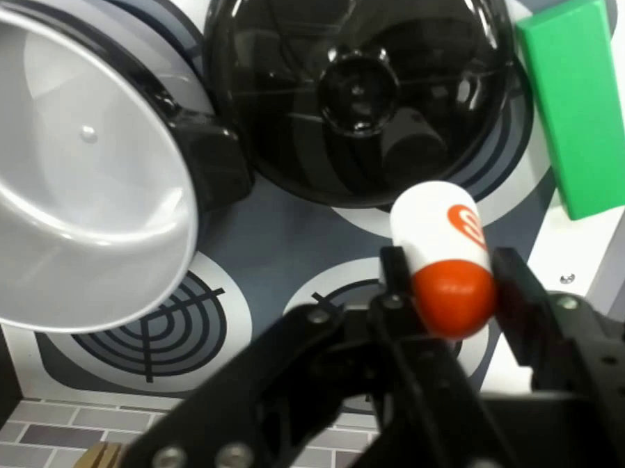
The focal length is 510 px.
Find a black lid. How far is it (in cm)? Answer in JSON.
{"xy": [304, 44], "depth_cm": 19.4}
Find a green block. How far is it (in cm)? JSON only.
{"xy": [580, 113], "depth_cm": 20.3}
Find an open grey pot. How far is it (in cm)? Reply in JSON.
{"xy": [124, 266], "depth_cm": 23.5}
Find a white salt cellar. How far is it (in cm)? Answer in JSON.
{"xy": [435, 218], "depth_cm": 17.6}
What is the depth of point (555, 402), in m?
0.095
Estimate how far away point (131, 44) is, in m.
0.172
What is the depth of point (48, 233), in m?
0.243
